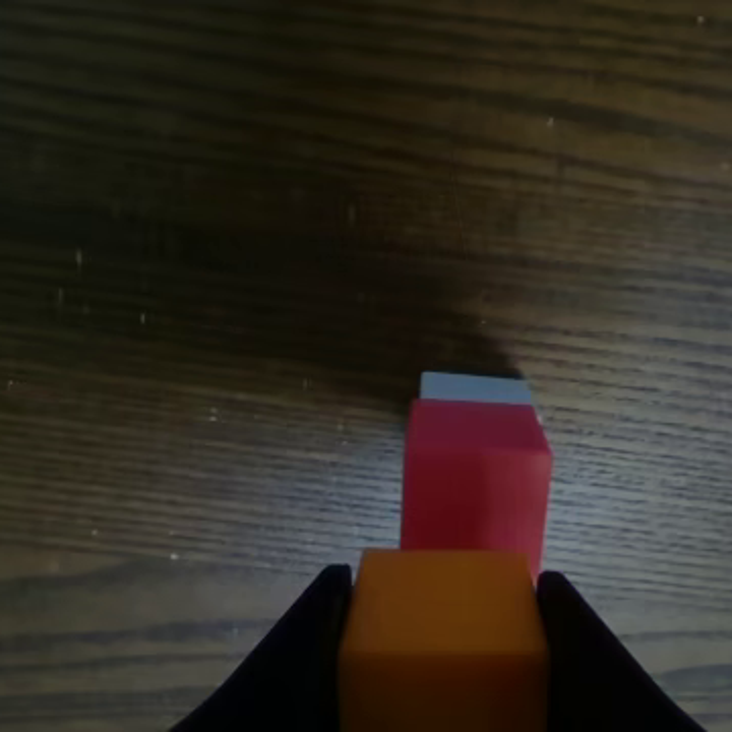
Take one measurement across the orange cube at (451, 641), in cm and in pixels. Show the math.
Real size ≈ 2.5 cm
Endpoints: (342, 641), (543, 641)
Size in pixels = 543 − 342 = 201 px
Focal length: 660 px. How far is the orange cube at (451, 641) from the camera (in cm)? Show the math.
Distance = focal length × real size / size in pixels = 660 × 2.5 / 201 = 8.2 cm
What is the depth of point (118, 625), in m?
0.183
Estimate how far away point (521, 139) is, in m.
0.150
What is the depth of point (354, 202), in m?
0.153
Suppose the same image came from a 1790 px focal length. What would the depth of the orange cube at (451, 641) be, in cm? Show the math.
Distance = focal length × real size / size in pixels = 1790 × 2.5 / 201 = 22.3 cm
